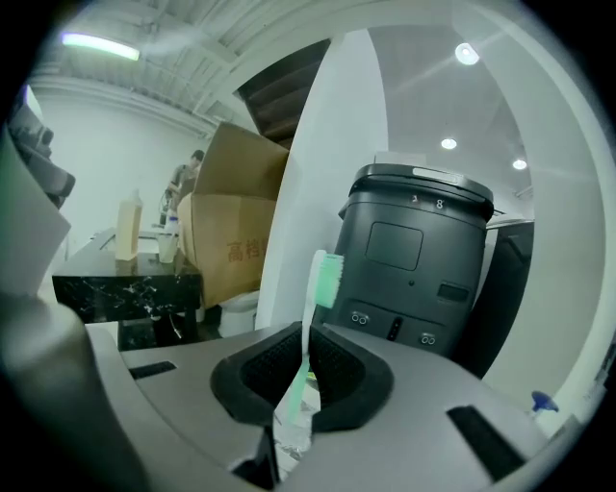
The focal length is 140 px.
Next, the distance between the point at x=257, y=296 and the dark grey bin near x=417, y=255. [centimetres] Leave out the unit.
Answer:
80.7
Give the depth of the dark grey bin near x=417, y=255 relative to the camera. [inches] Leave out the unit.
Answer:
14.3
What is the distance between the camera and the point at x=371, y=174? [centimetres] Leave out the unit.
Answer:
40.2
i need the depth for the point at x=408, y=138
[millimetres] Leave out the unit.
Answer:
3506
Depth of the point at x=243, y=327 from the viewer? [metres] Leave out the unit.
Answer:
0.855
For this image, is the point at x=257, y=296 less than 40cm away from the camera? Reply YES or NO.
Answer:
NO
